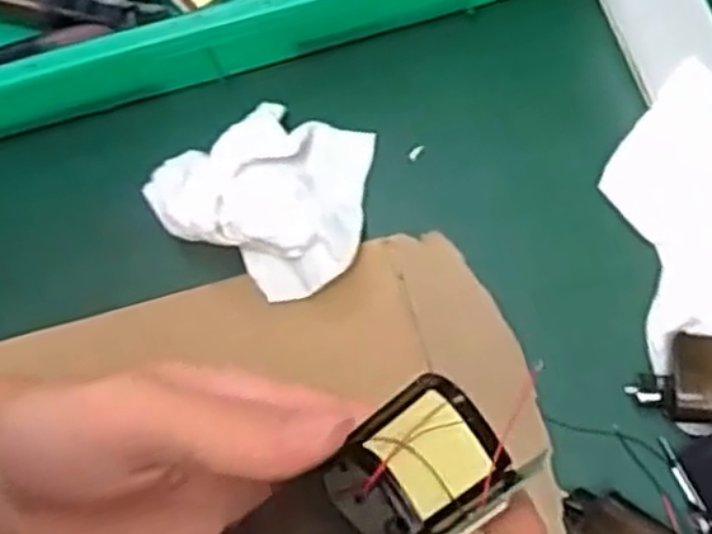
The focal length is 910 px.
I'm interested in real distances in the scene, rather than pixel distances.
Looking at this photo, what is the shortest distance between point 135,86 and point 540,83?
0.191 metres

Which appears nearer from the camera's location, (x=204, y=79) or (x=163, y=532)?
(x=163, y=532)

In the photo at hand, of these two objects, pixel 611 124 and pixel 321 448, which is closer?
pixel 321 448

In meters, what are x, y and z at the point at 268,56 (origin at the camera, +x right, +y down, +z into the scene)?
(-0.042, -0.101, 0.442)

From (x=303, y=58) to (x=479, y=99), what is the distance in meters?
0.089

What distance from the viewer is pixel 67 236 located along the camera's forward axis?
43.3 cm

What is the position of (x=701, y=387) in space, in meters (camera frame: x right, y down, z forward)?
(0.142, 0.050, 0.364)

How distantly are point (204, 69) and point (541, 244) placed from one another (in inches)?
7.01

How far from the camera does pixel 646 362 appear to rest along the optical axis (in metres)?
0.381

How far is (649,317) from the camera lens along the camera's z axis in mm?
387

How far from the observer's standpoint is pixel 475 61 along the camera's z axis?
441mm

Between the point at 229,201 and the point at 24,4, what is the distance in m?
0.153

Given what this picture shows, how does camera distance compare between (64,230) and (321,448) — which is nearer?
(321,448)

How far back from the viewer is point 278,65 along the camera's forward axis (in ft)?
1.482

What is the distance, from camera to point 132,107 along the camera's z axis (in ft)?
1.483

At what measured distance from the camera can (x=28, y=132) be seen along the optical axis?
453 millimetres

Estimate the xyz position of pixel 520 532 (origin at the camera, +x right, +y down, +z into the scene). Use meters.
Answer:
(0.038, 0.062, 0.211)

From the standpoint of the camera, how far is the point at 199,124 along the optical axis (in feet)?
1.410

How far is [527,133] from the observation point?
1.404ft

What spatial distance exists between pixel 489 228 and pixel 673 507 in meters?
0.145

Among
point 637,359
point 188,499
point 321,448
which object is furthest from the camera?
point 637,359

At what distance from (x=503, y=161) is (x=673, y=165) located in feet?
0.260

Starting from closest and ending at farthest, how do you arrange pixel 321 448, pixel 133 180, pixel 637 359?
pixel 321 448 < pixel 637 359 < pixel 133 180
